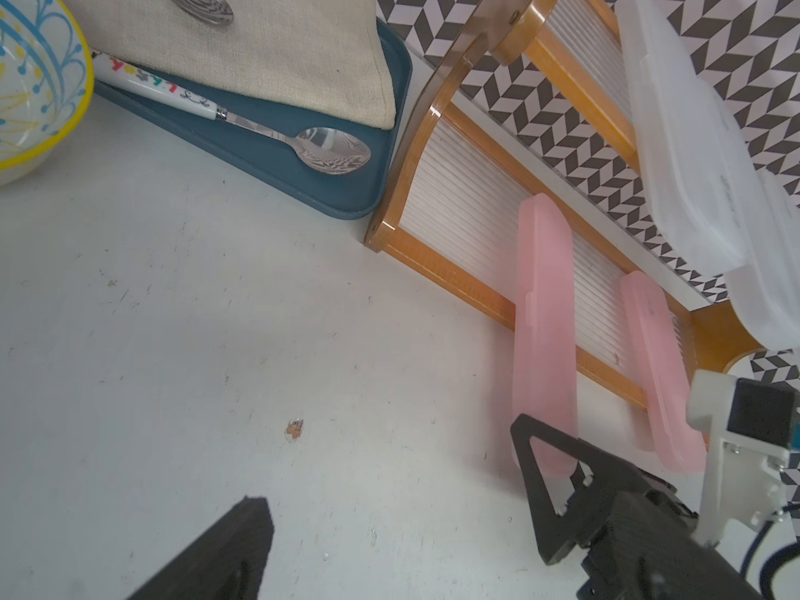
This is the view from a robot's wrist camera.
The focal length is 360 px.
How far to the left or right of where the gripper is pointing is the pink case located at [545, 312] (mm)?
103 mm to the right.
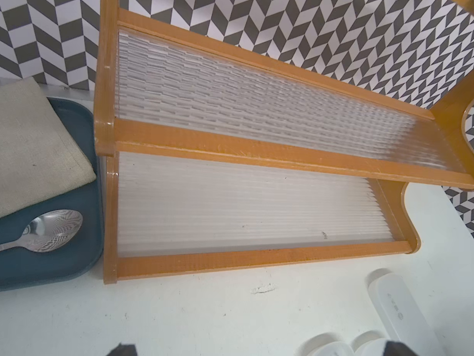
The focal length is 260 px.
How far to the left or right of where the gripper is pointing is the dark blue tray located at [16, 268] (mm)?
213 mm to the left.
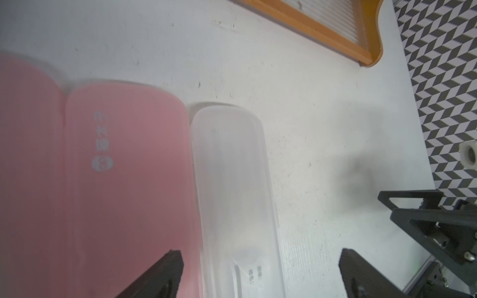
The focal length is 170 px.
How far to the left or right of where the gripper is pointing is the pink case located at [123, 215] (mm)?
94 mm to the left.
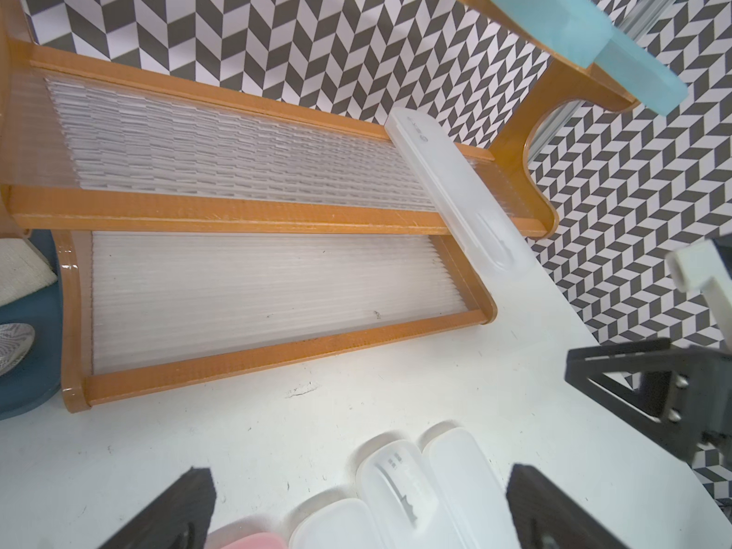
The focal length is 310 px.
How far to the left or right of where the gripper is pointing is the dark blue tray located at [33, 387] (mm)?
236 mm to the left.
